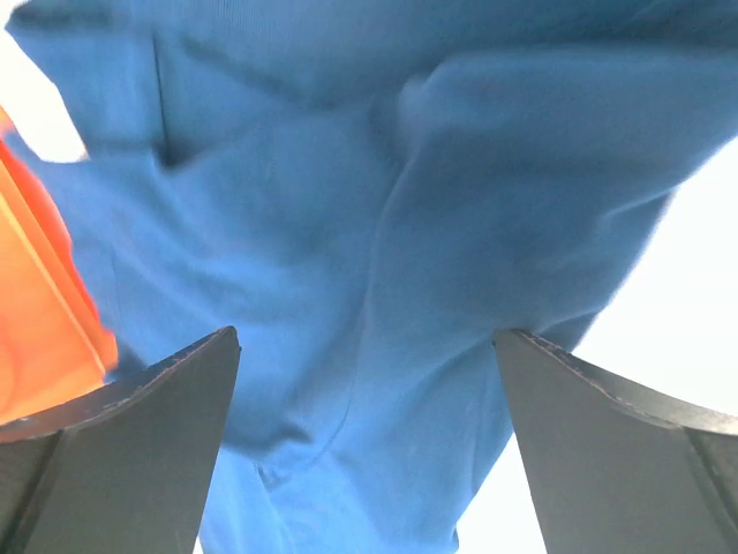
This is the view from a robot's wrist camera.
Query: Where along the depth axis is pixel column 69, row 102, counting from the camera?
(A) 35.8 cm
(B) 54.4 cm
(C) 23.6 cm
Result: (C) 23.6 cm
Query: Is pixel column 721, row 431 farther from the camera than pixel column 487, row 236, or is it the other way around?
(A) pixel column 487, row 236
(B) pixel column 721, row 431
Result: (A) pixel column 487, row 236
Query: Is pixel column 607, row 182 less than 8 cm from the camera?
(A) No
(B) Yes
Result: (A) No
